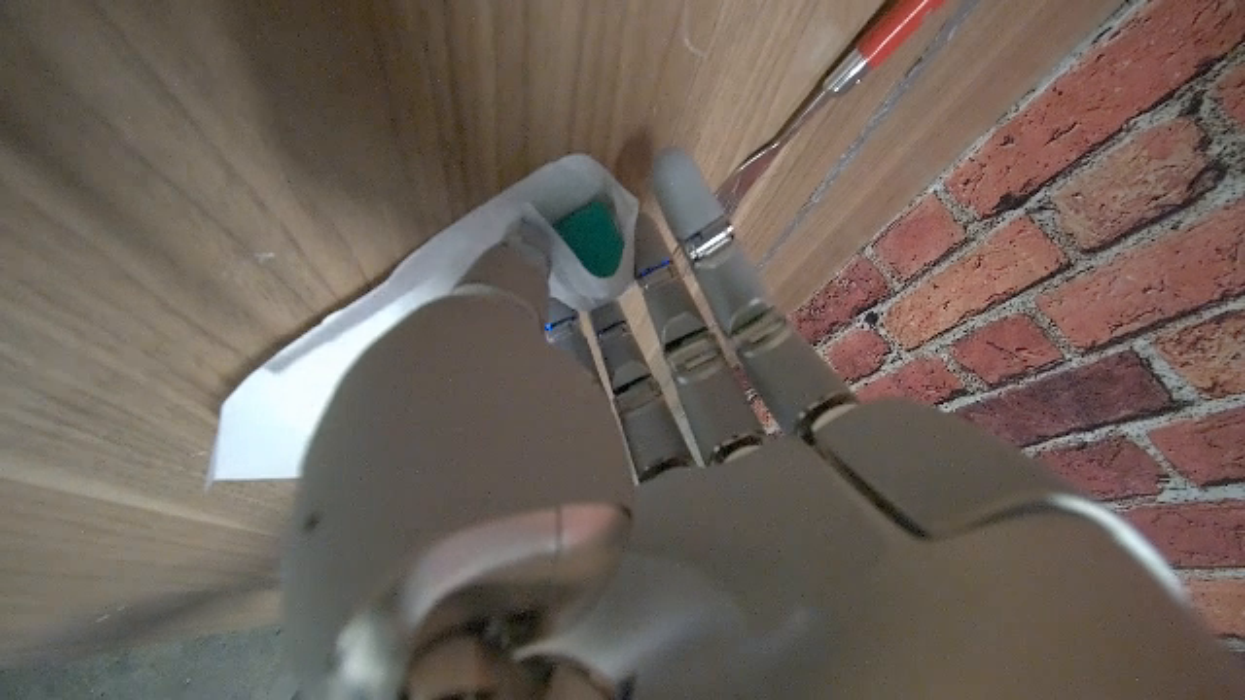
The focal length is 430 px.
Hey, how wide's the small blue-green block?
15 millimetres
How far into the scene is the small blue-green block, counting from the camera?
131 millimetres
